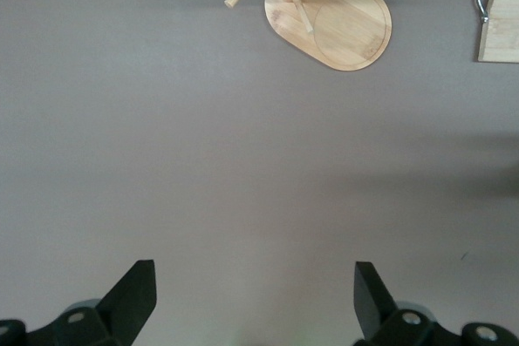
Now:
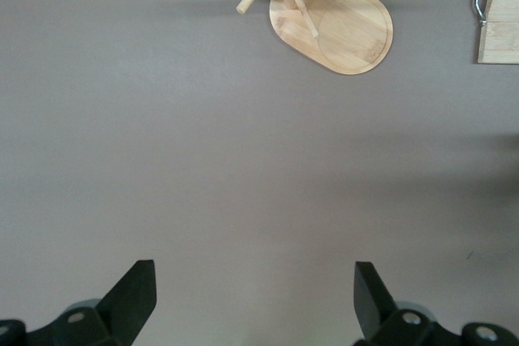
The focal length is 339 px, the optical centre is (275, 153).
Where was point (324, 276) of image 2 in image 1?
[317, 274]
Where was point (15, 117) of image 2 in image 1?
[3, 108]
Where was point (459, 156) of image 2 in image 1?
[456, 156]
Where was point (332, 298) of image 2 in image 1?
[324, 296]
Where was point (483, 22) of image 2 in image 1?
[485, 18]
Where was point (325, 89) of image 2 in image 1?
[321, 85]
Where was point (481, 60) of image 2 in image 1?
[481, 58]
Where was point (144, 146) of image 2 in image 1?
[135, 140]
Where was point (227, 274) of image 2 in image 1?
[218, 271]
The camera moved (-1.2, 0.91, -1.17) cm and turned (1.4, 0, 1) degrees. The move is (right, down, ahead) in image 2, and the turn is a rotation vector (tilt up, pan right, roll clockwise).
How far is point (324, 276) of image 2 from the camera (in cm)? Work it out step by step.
In image 1: (317, 274)
Lens distortion: small
Corrected for the turn = (317, 274) rotated by (-1.4, 0, -1) degrees = (320, 283)
Parallax in y = 283 − 276 = 7 px, too small to triangulate
Depth by eye ≈ 66.1 cm
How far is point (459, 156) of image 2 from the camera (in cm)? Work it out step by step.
In image 1: (456, 156)
Lens distortion: small
Corrected for the turn = (456, 156) rotated by (-1.4, 0, -1) degrees = (456, 161)
Parallax in y = 161 − 156 = 5 px, too small to triangulate
Depth by eye ≈ 61.0 cm
